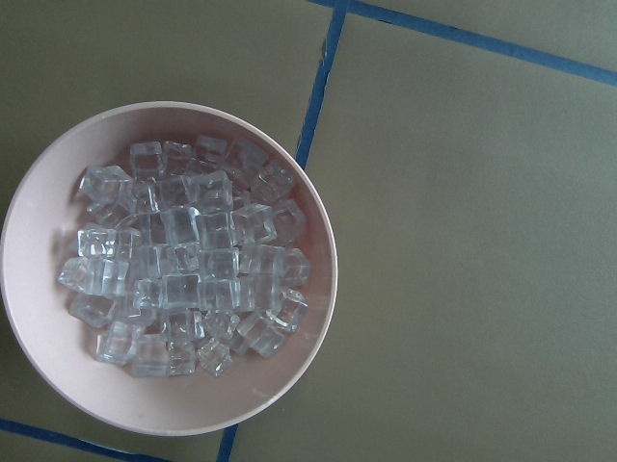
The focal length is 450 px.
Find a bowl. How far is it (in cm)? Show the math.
Position in the image: (200, 403)
Edge pixels: (168, 102), (168, 435)
Size in the image = 435 - 102 = 333 px
Actual size ≈ 20.4 cm
Distance from the camera = focal length * actual size / size in the image = 450 * 20.4 / 333 = 27.6 cm
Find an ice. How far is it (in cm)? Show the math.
Position in the image: (254, 223)
Edge pixels: (250, 204), (256, 243)
Size in the image = sqrt((256 - 250)^2 + (243 - 204)^2) = 39 px
Actual size ≈ 2.7 cm
Distance from the camera = focal length * actual size / size in the image = 450 * 2.7 / 39 = 31.2 cm
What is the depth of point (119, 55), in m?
0.350
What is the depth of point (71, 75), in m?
0.351
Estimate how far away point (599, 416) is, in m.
0.373
